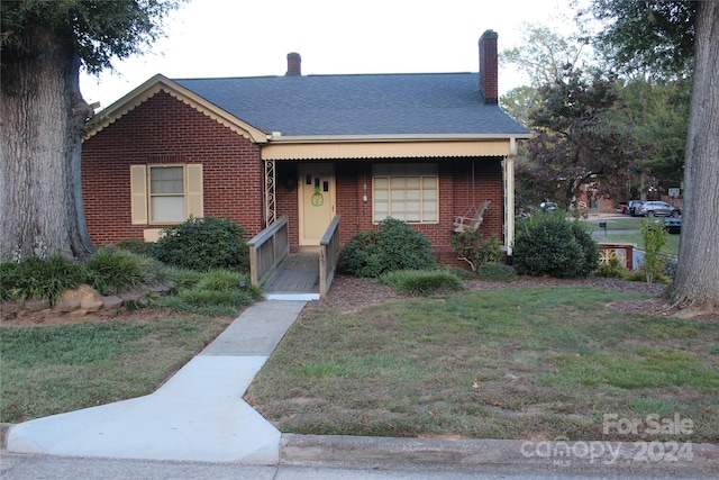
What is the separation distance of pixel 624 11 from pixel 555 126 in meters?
13.7

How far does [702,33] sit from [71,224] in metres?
10.1

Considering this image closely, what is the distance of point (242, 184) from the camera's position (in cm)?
1391

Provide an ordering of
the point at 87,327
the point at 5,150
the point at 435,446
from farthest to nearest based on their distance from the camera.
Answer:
the point at 5,150 > the point at 87,327 > the point at 435,446

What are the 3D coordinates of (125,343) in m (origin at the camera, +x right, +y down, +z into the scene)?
(-2.82, 1.24, 7.53)

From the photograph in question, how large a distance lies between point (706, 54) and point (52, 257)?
1008 centimetres

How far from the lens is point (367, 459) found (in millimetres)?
4457

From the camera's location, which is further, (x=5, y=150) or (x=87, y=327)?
(x=5, y=150)

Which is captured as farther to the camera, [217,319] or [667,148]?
[667,148]

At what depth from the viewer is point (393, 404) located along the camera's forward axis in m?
5.19

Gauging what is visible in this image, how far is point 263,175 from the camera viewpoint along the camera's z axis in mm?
14297

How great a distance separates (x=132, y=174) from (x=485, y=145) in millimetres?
7998

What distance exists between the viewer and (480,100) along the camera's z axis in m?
16.7

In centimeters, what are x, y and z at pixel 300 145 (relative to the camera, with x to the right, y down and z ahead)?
(-131, -210, 1390)

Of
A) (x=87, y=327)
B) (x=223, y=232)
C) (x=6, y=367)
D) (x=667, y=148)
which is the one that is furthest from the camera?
(x=667, y=148)

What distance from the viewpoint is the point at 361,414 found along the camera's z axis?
4973mm

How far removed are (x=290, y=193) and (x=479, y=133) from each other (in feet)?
16.4

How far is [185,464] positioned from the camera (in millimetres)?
4445

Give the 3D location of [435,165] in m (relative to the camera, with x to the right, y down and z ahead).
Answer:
(1.89, -1.84, 15.56)

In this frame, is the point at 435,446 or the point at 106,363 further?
the point at 106,363

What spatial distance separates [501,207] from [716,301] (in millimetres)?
7185

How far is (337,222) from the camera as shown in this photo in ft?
43.9

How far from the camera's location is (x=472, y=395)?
543cm
